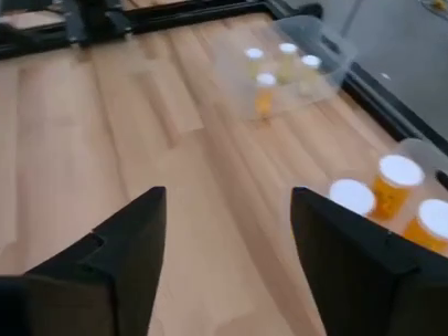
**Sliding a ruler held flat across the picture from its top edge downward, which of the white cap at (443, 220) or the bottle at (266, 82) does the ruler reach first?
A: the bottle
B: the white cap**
A

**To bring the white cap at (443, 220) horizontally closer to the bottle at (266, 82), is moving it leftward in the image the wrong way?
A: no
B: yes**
A

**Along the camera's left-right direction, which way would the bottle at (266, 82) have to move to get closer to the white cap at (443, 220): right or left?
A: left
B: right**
B

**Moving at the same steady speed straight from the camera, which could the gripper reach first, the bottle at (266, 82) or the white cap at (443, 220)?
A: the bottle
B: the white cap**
B

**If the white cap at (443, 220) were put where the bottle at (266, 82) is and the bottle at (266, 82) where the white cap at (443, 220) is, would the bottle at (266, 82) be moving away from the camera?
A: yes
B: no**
B

